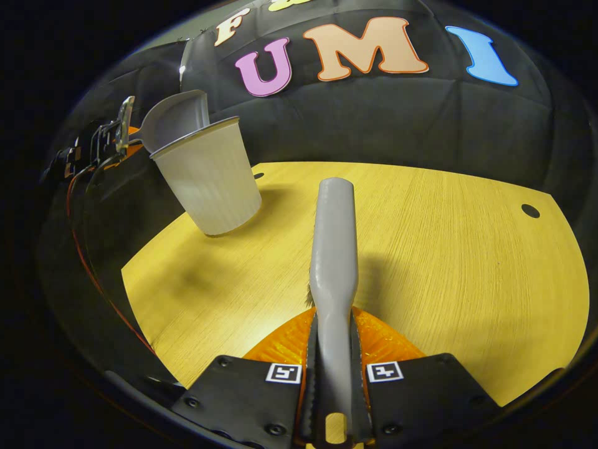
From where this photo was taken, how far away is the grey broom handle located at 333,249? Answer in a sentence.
I'd estimate 0.129m.
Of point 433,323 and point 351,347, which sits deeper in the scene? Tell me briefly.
Looks like point 433,323.
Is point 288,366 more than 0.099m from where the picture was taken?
No
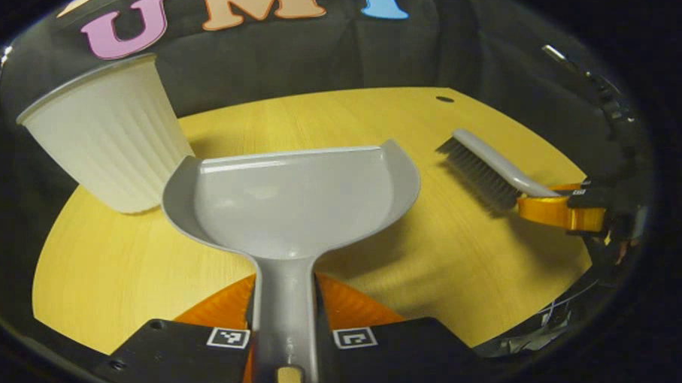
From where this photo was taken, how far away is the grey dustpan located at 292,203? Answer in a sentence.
I'd estimate 0.182m.
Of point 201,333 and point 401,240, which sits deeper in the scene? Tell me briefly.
Looks like point 401,240.
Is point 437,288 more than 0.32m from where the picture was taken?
No
